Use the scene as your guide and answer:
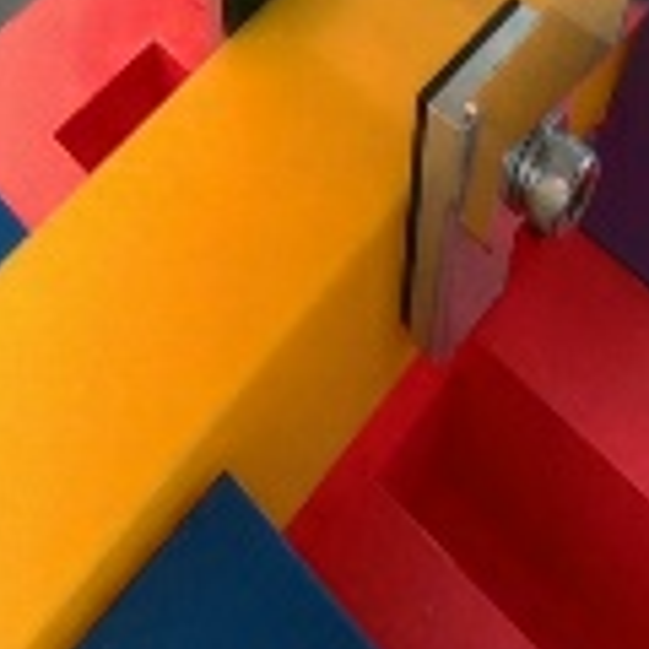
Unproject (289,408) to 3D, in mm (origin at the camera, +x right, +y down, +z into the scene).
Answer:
(-5, 9, 120)

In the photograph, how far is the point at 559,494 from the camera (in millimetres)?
188

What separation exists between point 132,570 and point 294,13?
0.07 m

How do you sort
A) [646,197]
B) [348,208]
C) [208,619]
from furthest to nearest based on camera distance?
[646,197]
[348,208]
[208,619]

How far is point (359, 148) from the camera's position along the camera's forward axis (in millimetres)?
124

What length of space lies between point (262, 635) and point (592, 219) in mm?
123

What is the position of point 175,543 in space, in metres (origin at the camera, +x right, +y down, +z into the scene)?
(-0.018, 0.020, 0.102)

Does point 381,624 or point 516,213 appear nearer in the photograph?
point 516,213

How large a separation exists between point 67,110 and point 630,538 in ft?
0.50

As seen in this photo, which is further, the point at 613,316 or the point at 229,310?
the point at 613,316

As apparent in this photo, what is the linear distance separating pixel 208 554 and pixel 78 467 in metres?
0.02

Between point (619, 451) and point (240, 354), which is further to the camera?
point (619, 451)

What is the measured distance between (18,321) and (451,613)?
8.9cm

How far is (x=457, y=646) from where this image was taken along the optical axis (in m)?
0.15

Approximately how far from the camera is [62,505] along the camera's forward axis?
3.86 inches

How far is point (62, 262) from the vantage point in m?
0.11

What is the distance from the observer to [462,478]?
0.21 meters

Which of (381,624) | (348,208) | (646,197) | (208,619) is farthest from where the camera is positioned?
(646,197)

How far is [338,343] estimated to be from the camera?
12.4 cm

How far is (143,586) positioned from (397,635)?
0.07m

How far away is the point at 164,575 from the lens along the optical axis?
10.1cm

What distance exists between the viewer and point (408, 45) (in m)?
0.13

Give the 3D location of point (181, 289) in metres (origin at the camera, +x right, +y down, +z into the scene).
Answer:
(-0.019, -0.003, 0.112)
